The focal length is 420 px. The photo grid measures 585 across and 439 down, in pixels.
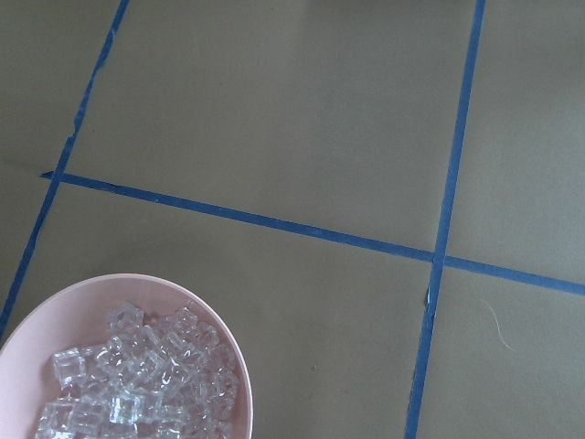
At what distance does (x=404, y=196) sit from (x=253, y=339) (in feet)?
0.67

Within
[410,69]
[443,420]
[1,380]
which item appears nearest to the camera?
[1,380]

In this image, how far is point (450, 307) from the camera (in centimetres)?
39.8

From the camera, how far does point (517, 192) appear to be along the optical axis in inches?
16.53

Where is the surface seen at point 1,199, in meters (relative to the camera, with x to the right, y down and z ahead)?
(-0.310, -0.019, 0.447)

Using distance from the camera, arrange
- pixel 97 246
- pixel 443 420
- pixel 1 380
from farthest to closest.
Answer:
pixel 97 246 > pixel 443 420 > pixel 1 380

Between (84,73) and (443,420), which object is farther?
(84,73)

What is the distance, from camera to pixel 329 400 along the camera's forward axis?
385mm

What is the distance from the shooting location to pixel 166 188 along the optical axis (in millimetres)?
440

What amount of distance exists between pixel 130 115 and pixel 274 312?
0.26m

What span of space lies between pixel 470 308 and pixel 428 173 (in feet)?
0.45

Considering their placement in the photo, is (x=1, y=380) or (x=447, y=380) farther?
(x=447, y=380)

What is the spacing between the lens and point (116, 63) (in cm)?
47.7

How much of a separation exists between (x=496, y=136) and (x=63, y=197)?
0.46m

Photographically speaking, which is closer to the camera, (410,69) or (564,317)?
(564,317)

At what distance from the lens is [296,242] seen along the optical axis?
1.377ft

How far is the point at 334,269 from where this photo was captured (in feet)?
1.35

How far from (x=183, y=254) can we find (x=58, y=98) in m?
0.23

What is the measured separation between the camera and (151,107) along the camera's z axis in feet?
1.52

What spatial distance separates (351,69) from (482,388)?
0.34m

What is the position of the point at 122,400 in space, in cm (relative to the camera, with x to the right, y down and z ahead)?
(-13.4, 14.2, 33.0)

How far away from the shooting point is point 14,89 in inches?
18.76

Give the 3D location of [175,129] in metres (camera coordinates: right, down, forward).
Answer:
(-0.127, -0.095, 0.455)
